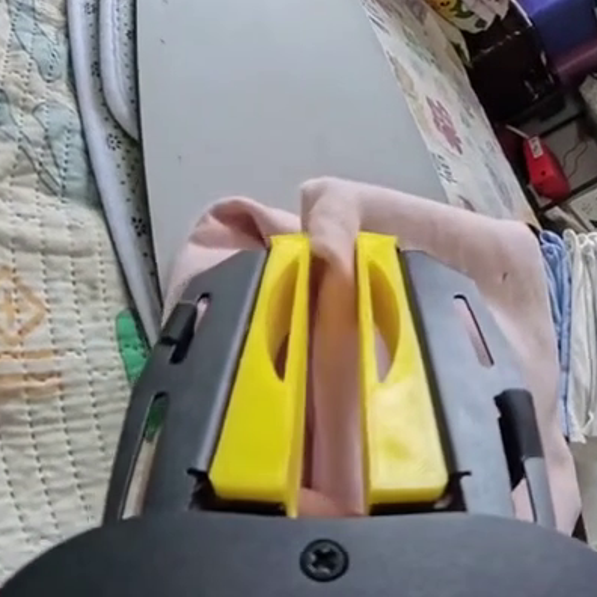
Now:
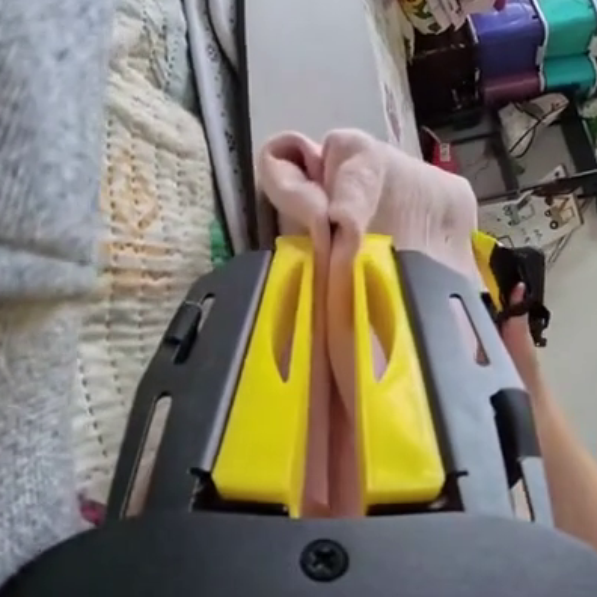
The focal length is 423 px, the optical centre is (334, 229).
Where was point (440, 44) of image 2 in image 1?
[495, 38]
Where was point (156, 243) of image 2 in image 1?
[40, 346]
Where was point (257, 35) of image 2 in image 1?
[158, 107]
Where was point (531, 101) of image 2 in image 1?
out of view
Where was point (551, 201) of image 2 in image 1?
out of view
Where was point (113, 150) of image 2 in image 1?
out of view
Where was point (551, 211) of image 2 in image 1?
out of view
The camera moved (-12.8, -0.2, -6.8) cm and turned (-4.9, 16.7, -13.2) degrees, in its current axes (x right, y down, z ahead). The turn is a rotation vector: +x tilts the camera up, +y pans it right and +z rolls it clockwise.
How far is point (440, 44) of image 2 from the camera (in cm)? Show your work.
In image 1: (495, 38)
Lens distortion: too large to triangulate
Estimated depth ≈ 237.2 cm
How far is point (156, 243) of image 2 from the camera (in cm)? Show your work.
In image 1: (40, 346)
Lens distortion: too large to triangulate
Estimated depth ≈ 21.2 cm
